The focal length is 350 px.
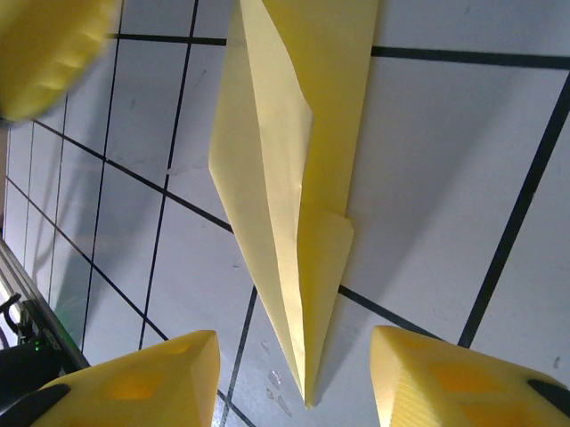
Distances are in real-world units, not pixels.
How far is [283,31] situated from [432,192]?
10.4cm

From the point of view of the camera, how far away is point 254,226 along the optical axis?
0.622 feet

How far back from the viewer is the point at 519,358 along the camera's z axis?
114 millimetres

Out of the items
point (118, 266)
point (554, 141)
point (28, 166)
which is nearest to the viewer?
point (554, 141)

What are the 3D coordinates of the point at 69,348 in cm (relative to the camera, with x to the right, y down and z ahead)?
(-22.7, 13.8, 36.7)

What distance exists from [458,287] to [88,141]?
12.88 inches

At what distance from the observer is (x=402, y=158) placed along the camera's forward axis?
0.450 feet

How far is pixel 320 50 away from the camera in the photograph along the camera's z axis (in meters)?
0.158

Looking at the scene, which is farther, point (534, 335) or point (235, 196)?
point (235, 196)

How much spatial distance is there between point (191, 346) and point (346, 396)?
105mm

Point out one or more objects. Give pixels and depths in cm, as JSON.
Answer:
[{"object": "paper plane", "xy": [293, 205], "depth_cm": 15.8}]

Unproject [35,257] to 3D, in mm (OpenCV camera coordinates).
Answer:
(-312, 50, 436)

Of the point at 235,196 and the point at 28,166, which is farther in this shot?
the point at 28,166

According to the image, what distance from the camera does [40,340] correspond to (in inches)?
15.66

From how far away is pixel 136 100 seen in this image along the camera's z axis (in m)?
0.264

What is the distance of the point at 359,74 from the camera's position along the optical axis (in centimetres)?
14.7

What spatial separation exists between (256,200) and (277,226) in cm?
2.6

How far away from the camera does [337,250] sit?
0.510 feet
